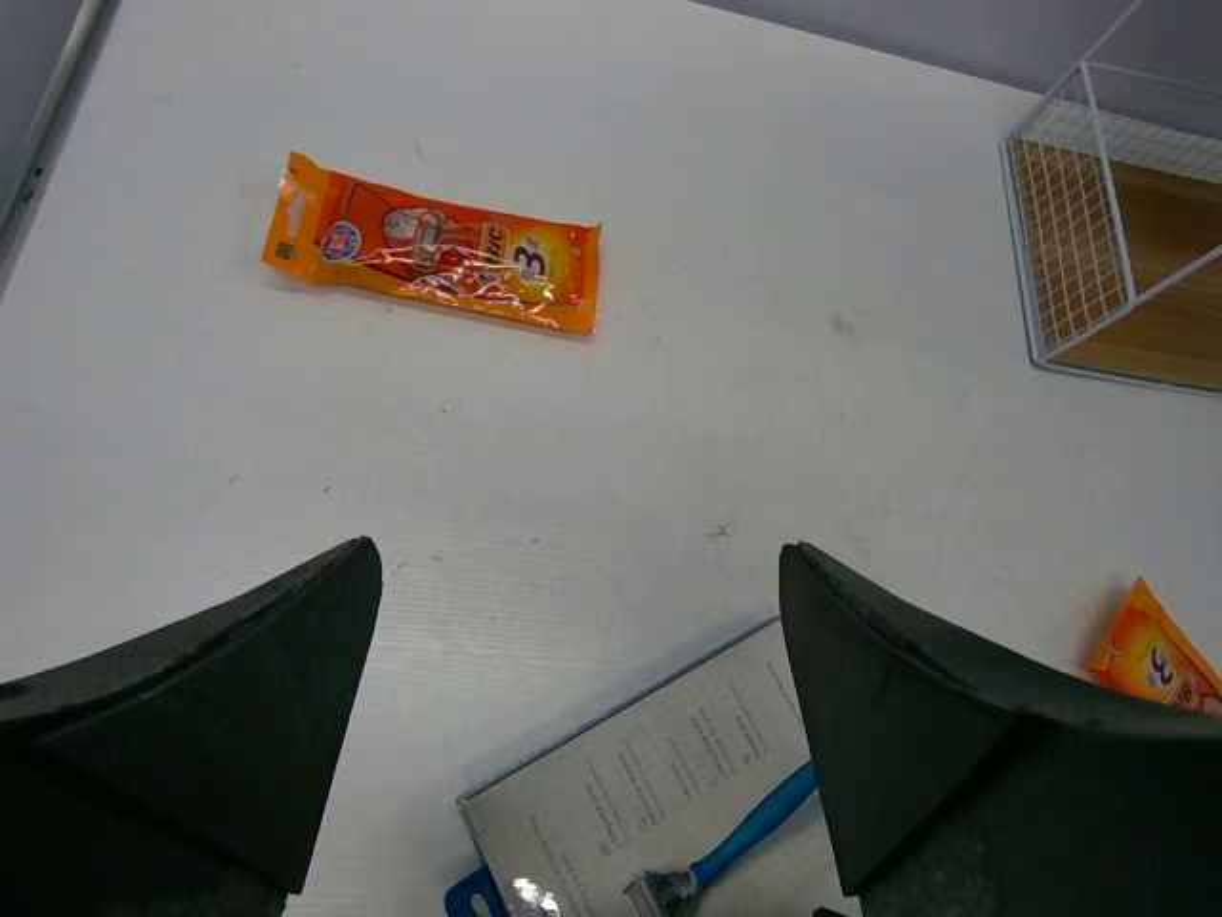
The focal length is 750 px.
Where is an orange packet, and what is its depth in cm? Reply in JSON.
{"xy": [350, 230], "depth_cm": 41.7}
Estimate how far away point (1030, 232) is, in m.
0.542
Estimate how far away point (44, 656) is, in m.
0.342
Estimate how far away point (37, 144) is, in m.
0.423
